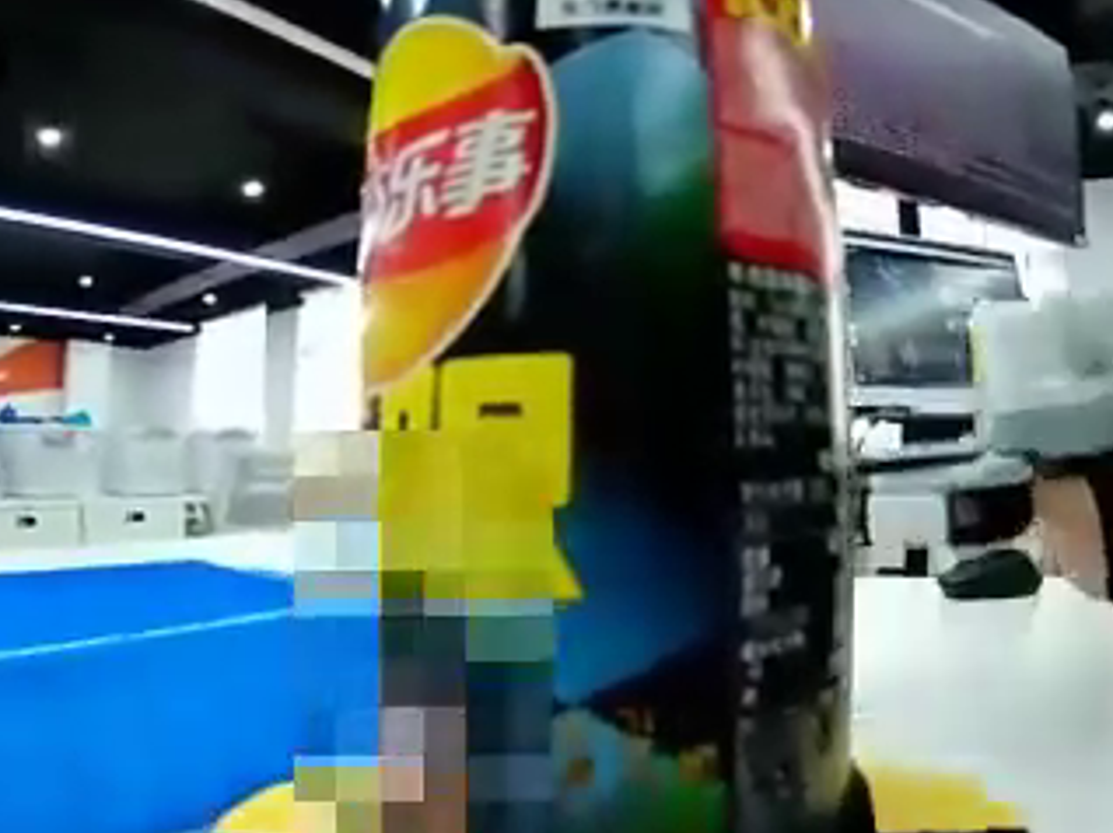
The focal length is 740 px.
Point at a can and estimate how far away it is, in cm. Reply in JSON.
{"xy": [600, 201], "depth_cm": 7.1}
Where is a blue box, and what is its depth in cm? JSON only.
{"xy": [40, 722], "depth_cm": 15.2}
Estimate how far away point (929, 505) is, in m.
0.277
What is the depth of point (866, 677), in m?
0.378
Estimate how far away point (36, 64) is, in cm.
250.3
